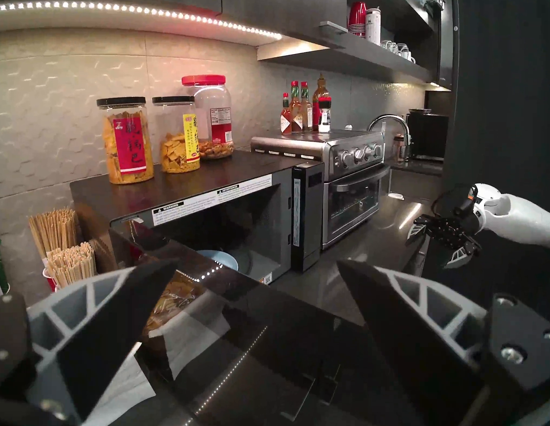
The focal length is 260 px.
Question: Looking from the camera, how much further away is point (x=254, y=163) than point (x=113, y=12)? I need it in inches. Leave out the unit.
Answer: 10.1

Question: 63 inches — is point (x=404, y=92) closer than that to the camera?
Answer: no

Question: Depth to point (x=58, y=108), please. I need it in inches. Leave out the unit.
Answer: 20.0

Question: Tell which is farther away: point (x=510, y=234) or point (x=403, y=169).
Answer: point (x=403, y=169)

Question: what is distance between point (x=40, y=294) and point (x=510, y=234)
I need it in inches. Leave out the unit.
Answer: 45.9

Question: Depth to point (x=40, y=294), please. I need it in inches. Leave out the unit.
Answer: 22.4

